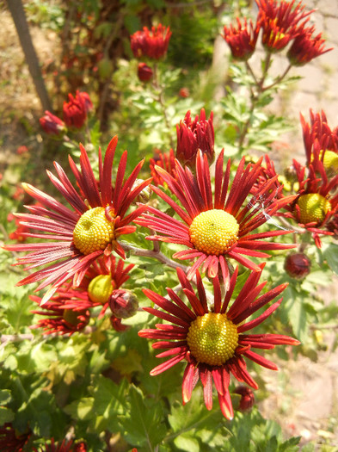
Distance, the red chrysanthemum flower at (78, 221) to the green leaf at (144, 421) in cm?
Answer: 9.1 centimetres
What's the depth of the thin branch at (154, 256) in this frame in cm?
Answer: 18.5 centimetres
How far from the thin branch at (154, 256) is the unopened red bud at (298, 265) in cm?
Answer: 6.2 centimetres
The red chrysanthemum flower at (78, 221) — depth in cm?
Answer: 18.4 centimetres
